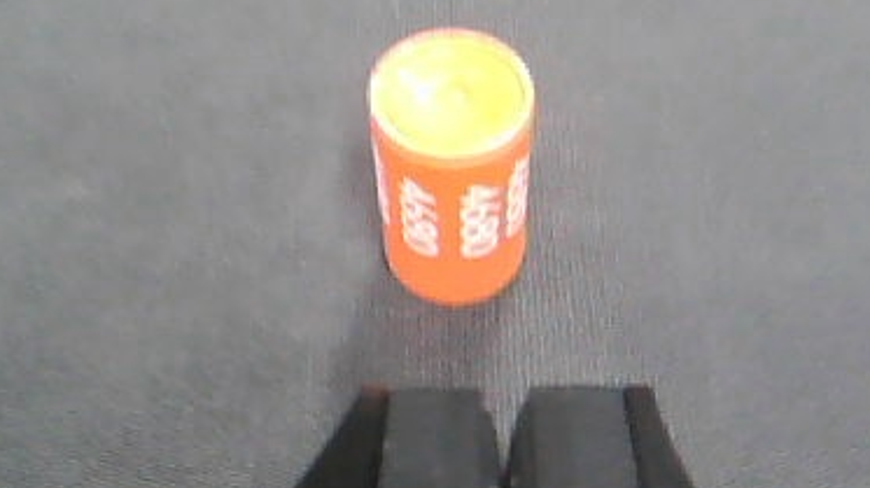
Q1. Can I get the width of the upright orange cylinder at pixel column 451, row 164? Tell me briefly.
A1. About 4.2 centimetres.

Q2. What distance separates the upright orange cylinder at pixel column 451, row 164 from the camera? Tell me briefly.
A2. Looks like 30.3 centimetres.

